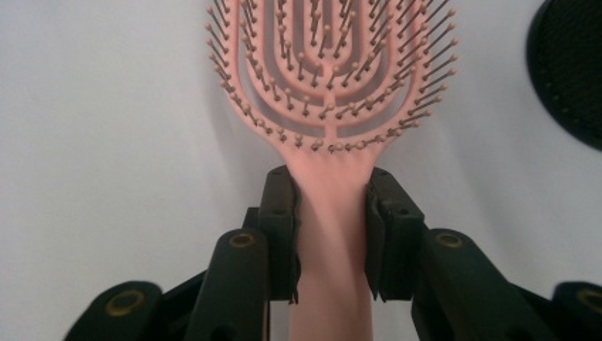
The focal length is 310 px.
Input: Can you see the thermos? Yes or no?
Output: No
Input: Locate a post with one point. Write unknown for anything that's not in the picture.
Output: unknown
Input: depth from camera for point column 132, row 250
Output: I'd estimate 0.116m.
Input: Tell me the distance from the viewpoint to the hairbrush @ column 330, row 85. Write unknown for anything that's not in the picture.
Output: Its depth is about 0.086m.
